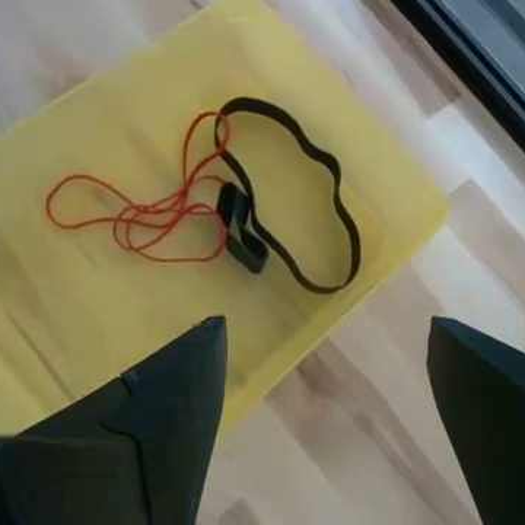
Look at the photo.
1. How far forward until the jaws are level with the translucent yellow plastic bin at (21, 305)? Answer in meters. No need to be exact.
0.16 meters
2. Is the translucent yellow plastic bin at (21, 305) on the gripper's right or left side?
left
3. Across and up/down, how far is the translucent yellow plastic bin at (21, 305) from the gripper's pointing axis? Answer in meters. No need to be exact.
0.17 meters left, 0.07 meters down
